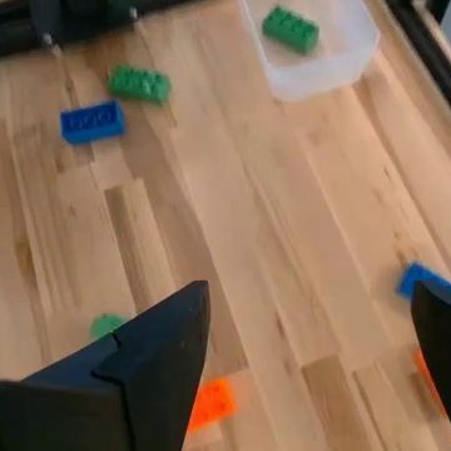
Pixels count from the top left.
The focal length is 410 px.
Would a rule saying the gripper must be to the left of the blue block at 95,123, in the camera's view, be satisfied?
no
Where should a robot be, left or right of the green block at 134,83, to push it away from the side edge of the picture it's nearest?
left
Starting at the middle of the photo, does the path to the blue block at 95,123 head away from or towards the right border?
away from
